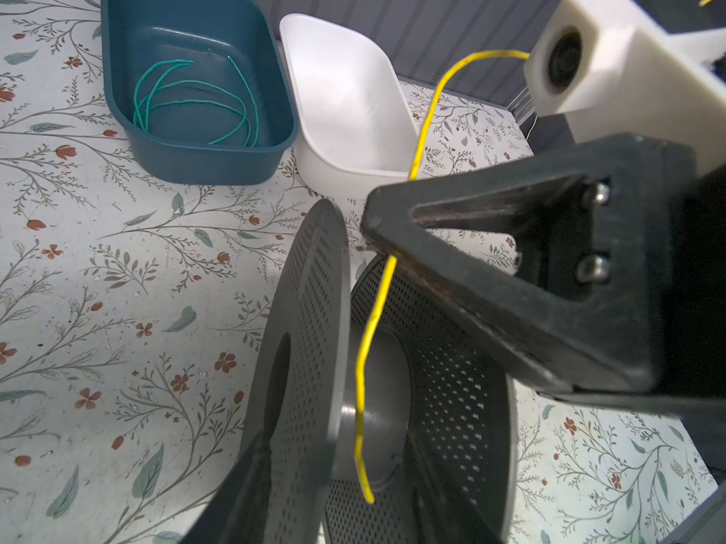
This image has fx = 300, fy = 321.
Prompt: Depth estimate for the spot at column 221, row 208, please. No need to be exact. Spell it out.
Response: Three hundred five millimetres.

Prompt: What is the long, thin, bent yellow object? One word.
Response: Wire

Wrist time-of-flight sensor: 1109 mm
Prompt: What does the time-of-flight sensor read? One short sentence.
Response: The time-of-flight sensor reads 1109 mm.

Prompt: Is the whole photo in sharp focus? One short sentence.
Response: No, the dark shapes at the bottom edge are blurry.

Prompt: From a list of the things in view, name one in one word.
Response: Bin

Prompt: How far into the scene is the spot at column 194, row 62, counting from the camera? No need to be exact. Spell it out.
Response: Three hundred sixty-two millimetres.

Prompt: In this image, which is closer: the spot at column 699, row 357 or the blue bin @ column 204, row 159?
Response: The spot at column 699, row 357.

